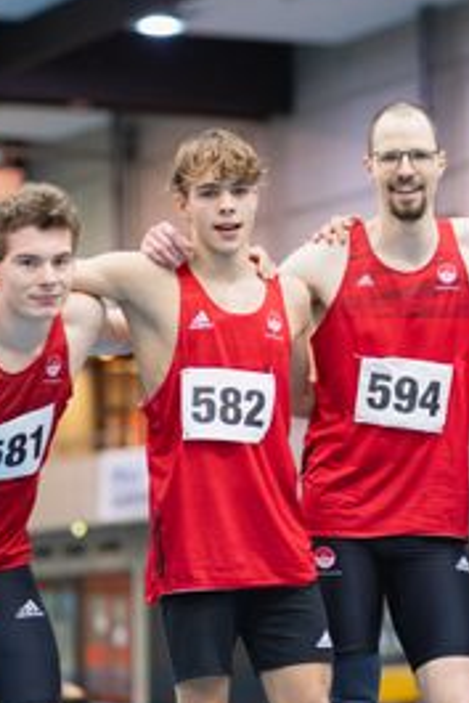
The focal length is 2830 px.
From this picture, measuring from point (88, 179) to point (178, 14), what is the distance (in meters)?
11.6

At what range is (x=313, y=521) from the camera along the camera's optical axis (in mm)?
7259

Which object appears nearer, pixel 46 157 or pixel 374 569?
pixel 374 569

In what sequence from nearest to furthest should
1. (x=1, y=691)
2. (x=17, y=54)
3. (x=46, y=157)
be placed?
(x=1, y=691)
(x=17, y=54)
(x=46, y=157)

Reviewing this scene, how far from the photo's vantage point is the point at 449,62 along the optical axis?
103 feet

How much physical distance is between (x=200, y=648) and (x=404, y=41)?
83.5 ft

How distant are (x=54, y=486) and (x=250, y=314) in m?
32.7

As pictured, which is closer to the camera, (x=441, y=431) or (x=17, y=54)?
(x=441, y=431)

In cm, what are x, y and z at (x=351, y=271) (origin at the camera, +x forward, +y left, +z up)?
(736, -30, 21)

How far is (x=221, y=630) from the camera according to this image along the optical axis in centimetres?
697

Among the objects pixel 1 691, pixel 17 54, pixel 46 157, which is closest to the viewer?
pixel 1 691

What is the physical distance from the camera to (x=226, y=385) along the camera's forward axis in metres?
6.97

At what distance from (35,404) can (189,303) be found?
482 millimetres

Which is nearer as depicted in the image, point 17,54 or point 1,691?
point 1,691

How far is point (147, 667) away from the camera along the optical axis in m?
37.3

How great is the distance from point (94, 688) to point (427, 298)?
106 ft

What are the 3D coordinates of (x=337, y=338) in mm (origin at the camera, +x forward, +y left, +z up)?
(7296, -267, 34)

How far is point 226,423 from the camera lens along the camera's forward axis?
697 cm

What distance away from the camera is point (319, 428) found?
7.32 metres

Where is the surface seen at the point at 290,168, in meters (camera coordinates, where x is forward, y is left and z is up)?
(34.01, -0.67, 2.20)

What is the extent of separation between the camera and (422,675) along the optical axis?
7249 mm

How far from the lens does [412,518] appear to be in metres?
7.18

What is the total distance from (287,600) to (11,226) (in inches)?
45.3
